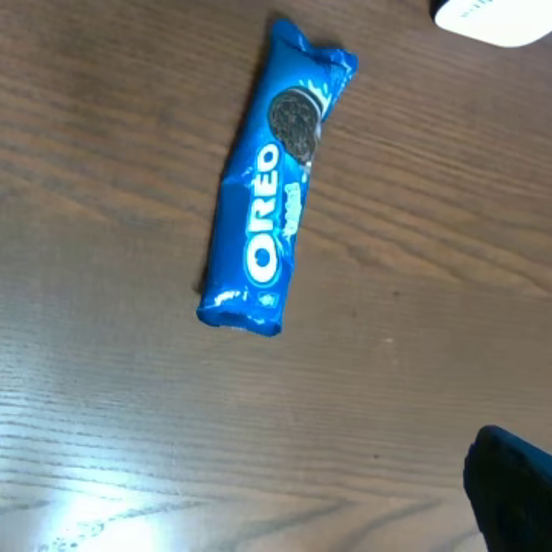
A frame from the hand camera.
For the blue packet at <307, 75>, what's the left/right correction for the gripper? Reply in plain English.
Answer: Lining my fingers up with the blue packet takes a sideways move of 49 millimetres right.
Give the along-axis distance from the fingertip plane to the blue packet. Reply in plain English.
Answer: Moving straight along its axis, the tool tip reaches the level of the blue packet after 263 millimetres.
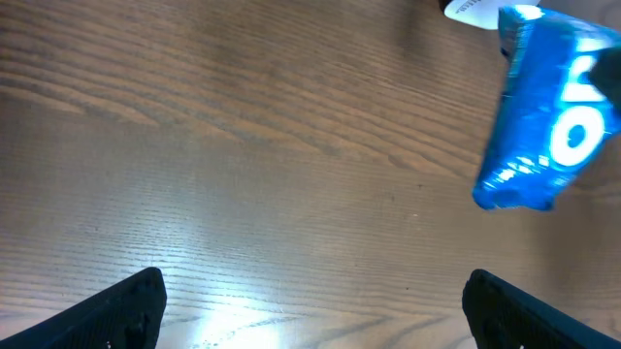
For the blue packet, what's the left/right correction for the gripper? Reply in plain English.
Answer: Lining my fingers up with the blue packet takes a sideways move of 123 millimetres right.
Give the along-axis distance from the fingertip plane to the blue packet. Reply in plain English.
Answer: Moving straight along its axis, the tool tip reaches the level of the blue packet after 83 millimetres.
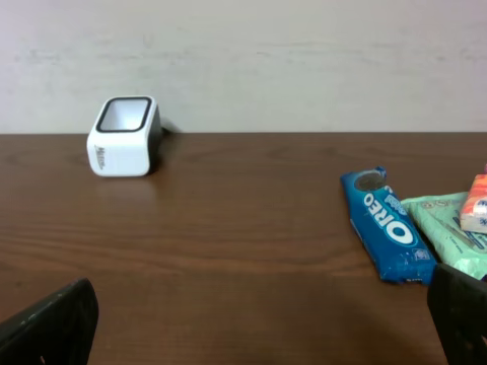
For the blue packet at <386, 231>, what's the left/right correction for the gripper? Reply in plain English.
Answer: Lining my fingers up with the blue packet at <386, 231> takes a sideways move of 130 millimetres right.
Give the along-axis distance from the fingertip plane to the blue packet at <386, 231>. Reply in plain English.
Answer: Moving straight along its axis, the tool tip reaches the level of the blue packet at <386, 231> after 205 millimetres.
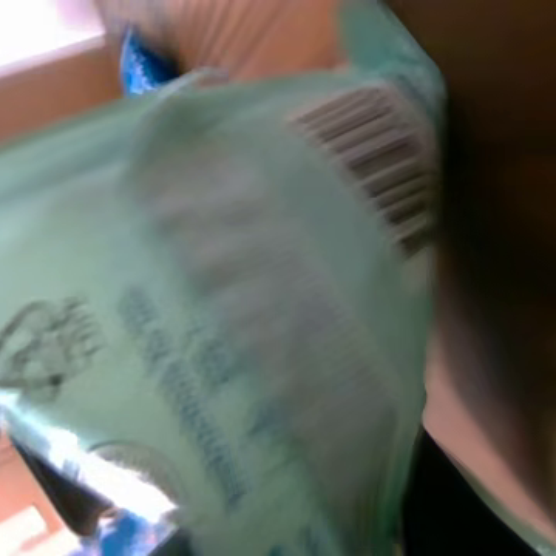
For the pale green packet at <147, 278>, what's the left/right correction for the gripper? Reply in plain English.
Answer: Lining my fingers up with the pale green packet at <147, 278> takes a sideways move of 20 millimetres left.
